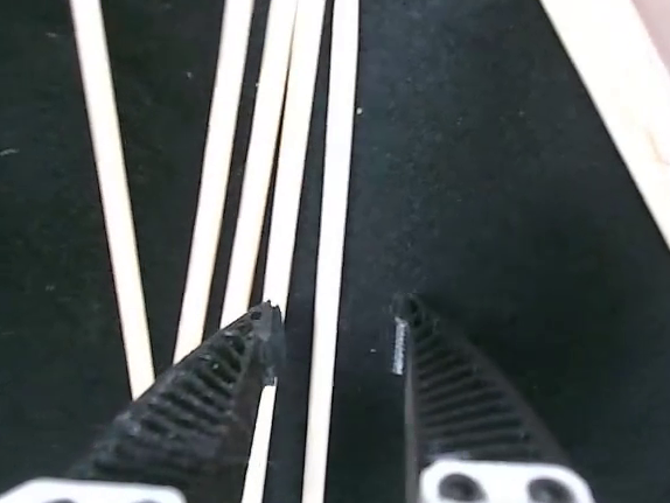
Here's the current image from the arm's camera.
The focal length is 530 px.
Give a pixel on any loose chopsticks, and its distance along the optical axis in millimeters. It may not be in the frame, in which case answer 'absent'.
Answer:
(255, 152), 127 mm
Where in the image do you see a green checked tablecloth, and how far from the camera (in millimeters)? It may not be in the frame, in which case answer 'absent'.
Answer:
absent
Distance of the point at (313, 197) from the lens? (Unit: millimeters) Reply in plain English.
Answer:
131 mm.
